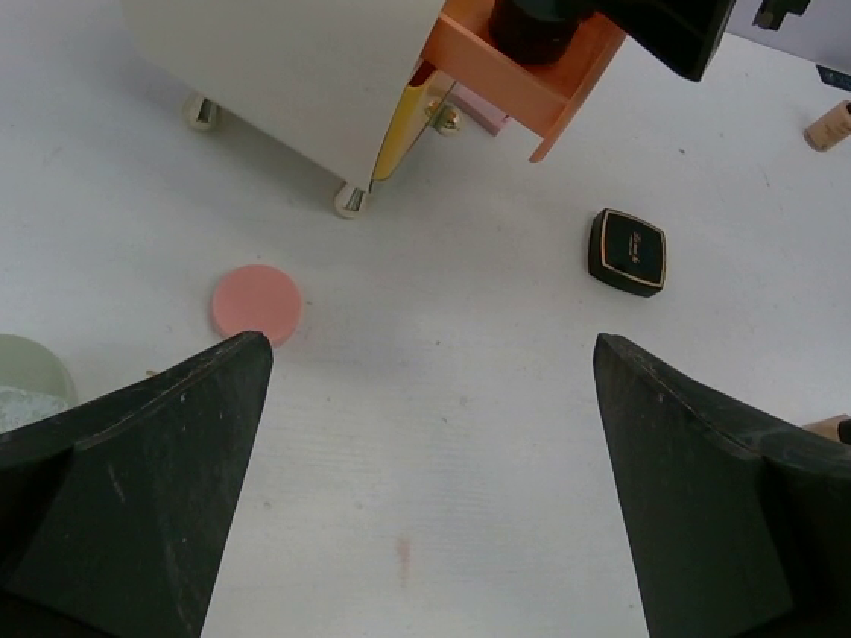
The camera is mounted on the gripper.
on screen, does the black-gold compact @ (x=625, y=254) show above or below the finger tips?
Above

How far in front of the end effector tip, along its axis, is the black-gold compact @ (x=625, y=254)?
25.5 cm

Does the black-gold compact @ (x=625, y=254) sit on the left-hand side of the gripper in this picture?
Nope

